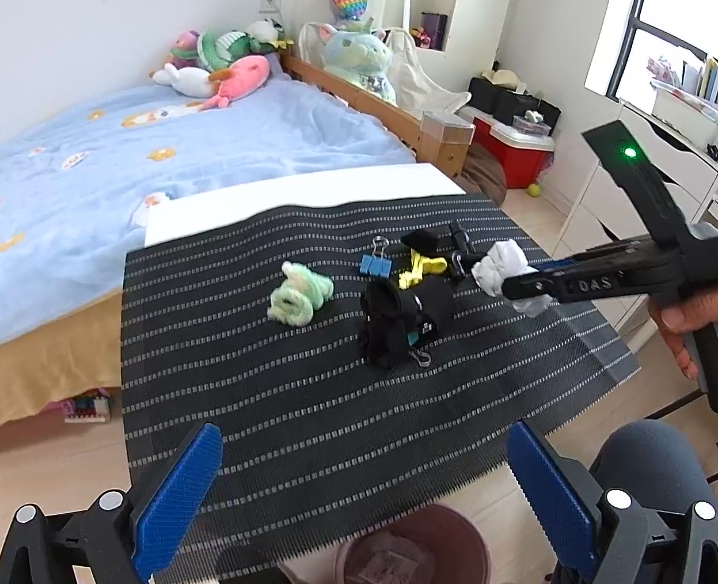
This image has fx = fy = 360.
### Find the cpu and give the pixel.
No cpu in view.

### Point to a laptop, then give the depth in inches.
Not in the image.

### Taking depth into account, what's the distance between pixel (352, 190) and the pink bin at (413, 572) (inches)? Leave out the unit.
23.9

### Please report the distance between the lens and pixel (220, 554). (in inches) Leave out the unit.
5.6

